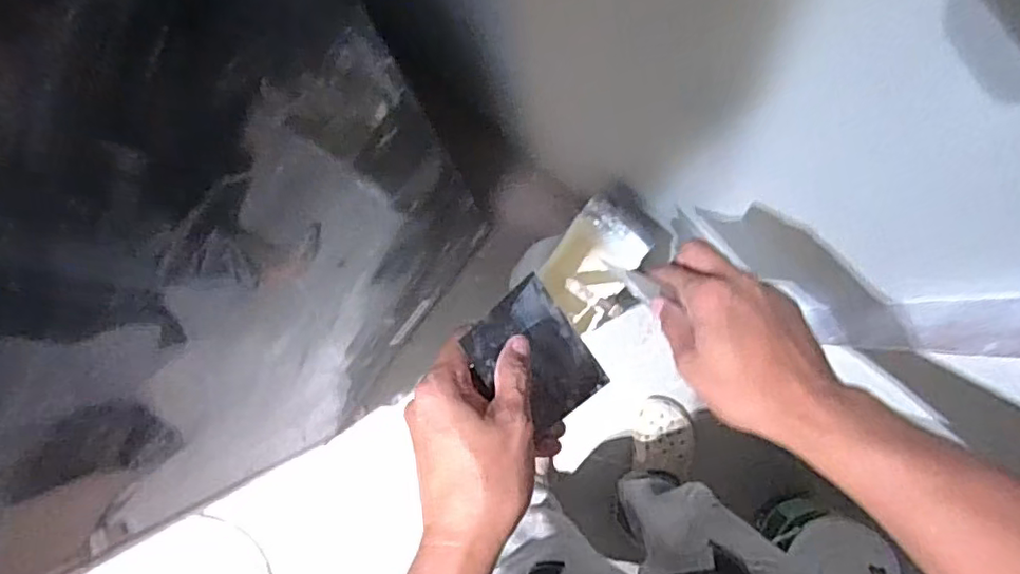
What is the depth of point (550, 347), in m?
0.43
